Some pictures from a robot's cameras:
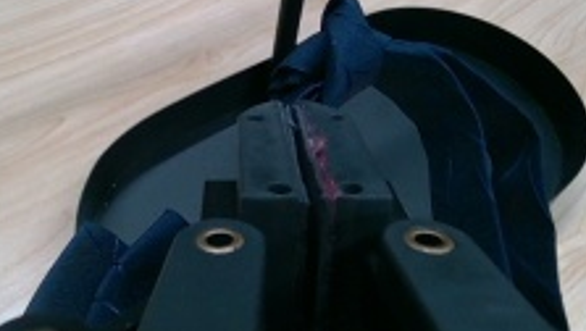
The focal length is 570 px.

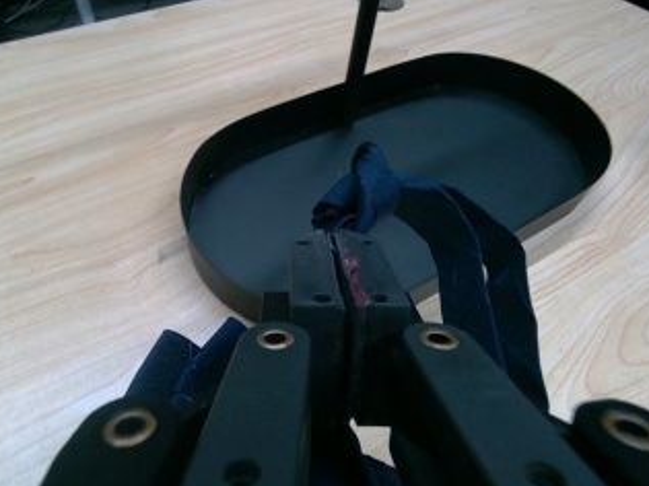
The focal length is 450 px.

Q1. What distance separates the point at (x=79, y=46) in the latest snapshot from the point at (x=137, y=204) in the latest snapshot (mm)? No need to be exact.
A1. 197

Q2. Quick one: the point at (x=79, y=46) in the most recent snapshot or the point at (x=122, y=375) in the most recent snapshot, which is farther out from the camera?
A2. point at (x=79, y=46) in the most recent snapshot

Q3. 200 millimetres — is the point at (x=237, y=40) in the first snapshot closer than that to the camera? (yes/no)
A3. No.

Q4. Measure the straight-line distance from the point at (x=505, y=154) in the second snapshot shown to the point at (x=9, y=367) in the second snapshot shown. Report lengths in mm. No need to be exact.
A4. 333

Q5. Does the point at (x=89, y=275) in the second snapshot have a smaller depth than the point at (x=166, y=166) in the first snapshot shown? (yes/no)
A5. Yes.

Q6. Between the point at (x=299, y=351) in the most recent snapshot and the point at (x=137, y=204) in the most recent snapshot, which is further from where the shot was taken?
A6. point at (x=137, y=204) in the most recent snapshot

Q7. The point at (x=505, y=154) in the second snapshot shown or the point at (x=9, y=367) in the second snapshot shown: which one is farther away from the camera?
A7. point at (x=505, y=154) in the second snapshot shown

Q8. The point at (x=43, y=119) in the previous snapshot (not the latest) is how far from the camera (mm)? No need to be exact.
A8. 318

